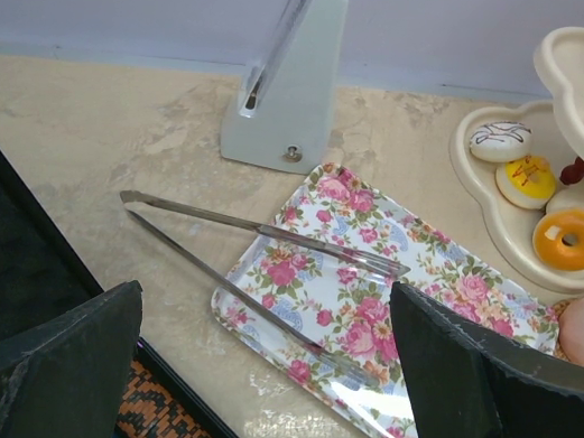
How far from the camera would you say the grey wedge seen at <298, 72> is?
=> Looks like 36.7 cm.
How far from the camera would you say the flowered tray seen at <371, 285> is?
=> Looks like 42.9 cm.
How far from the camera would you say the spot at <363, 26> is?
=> Looks like 52.4 cm.
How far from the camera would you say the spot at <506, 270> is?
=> Looks like 47.3 cm.
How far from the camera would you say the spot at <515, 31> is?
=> Looks like 54.6 cm.
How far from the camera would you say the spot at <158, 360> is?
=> Looks like 33.0 cm.
